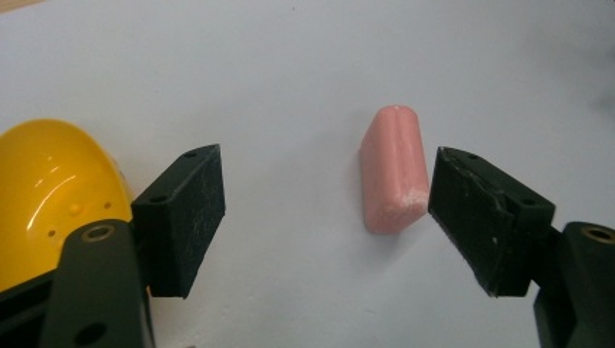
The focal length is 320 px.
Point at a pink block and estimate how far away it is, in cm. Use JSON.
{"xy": [392, 168], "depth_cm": 19.0}
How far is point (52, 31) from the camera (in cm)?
28.0
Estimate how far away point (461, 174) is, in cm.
8.9
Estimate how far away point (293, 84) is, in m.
0.282
